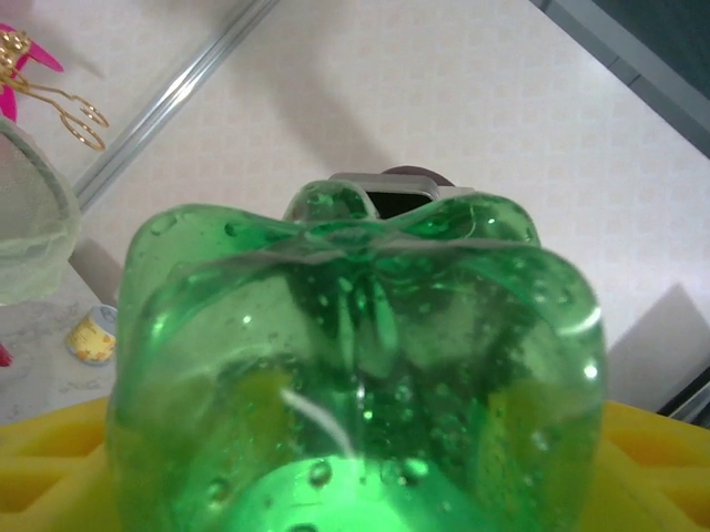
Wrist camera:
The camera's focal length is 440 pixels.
Operator: The surface at (38, 44) from the surface at (645, 20), distance (centimeters)?
Robot: around 327.3 cm
Operator: Which one is more in the foreground, the surface at (38, 44) or the surface at (558, 125)?
Robot: the surface at (38, 44)
Operator: Not the pixel distance, the real one: how far is the surface at (678, 418) from the surface at (558, 125) (centimeters)?
Robot: around 51.7 cm
Operator: Need to know the nearer one: the surface at (645, 20) or the surface at (215, 156).
Robot: the surface at (215, 156)
Operator: Could you estimate how far the surface at (649, 22) is from the camera (centimeters)?
Robot: around 265.2 cm
Operator: Roughly how far is the surface at (649, 22) from the surface at (215, 156) in the actual scene (centimeters)?
Robot: around 305.2 cm
